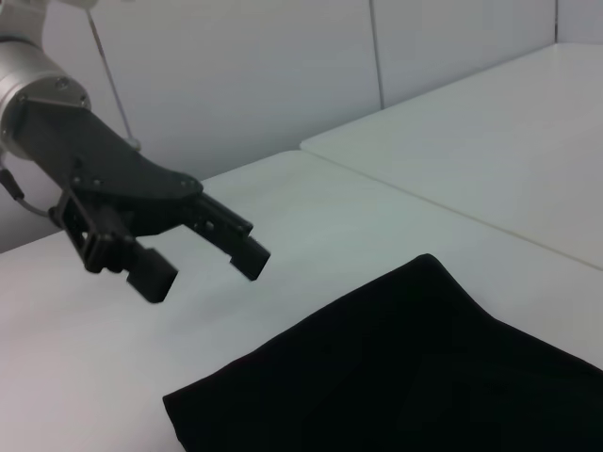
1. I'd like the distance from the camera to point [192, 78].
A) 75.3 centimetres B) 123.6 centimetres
A
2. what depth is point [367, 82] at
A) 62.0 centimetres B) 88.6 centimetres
B
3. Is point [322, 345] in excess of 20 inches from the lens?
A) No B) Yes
A
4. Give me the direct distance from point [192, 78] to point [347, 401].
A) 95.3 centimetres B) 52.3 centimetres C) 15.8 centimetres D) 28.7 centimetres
B
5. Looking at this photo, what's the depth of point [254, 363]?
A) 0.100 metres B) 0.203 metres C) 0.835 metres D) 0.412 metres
D
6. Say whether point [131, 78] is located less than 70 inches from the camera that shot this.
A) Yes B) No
A
